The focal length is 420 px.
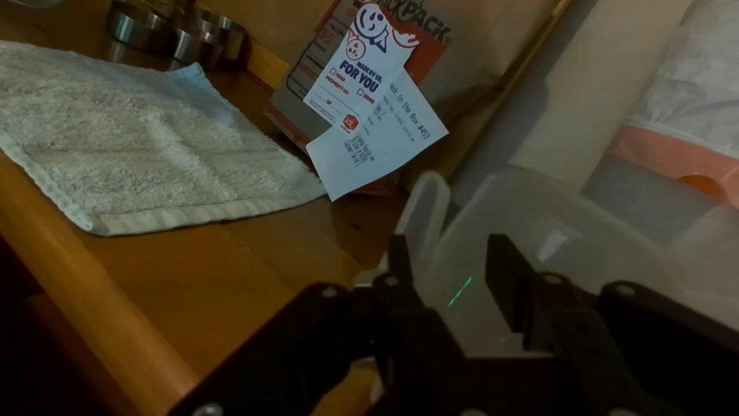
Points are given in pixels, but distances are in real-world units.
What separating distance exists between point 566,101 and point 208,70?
44.8 cm

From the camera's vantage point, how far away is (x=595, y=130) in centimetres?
52.3

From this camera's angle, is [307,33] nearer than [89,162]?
No

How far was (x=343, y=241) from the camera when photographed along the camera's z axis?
327 mm

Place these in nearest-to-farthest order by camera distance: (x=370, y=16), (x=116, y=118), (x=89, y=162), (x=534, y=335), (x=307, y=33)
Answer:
(x=534, y=335)
(x=89, y=162)
(x=116, y=118)
(x=370, y=16)
(x=307, y=33)

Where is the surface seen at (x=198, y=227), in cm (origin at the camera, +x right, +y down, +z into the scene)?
(-10.2, 1.0, 24.8)

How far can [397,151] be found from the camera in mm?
390

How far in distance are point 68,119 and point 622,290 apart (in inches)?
12.03

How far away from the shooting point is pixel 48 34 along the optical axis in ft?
1.266

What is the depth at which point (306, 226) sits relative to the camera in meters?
0.315

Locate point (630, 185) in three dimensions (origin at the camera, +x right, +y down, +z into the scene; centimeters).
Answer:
(19.7, -1.9, 32.3)

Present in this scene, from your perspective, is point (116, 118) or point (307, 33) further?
point (307, 33)

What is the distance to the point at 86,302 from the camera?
185 mm

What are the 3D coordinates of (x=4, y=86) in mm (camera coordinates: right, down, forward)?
(-220, -74, 254)

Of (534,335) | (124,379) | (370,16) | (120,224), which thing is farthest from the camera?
(370,16)

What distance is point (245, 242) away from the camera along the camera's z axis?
10.18 inches

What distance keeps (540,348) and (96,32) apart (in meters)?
0.524

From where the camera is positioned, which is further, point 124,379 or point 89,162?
point 89,162

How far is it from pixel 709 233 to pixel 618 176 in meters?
0.080

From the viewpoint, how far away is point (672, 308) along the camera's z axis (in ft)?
0.368

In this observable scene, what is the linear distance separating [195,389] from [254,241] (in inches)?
7.27

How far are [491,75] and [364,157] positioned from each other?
0.147 m

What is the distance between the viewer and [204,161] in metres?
0.303
